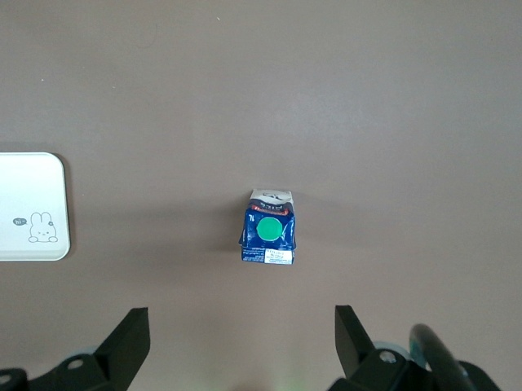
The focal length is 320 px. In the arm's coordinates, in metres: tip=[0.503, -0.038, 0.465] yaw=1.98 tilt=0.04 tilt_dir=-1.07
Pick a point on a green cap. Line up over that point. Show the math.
Green cap: at (269, 228)
Going straight down, the gripper lands at: (260, 215)
Offset right in the picture ≈ 0.012 m
Offset up in the picture ≈ -0.017 m
Picture right, in the arm's axes = (cos(yaw), sin(yaw)) = (cos(1.98), sin(1.98)) = (-0.398, 0.917)
Picture up, in the arm's axes = (-sin(yaw), cos(yaw)) = (-0.917, -0.398)
Move = offset right × picture right + offset up × picture up = 0.012 × (-0.398, 0.917) + (-0.017) × (-0.917, -0.398) = (0.011, 0.018) m
New position = tip + move = (0.503, -0.038) + (0.011, 0.018) = (0.514, -0.020) m
Distance to move = √(0.011² + 0.018²) = 0.021 m
Already lined up (within 0.02 m)? 0.021 ≥ 0.02, so no
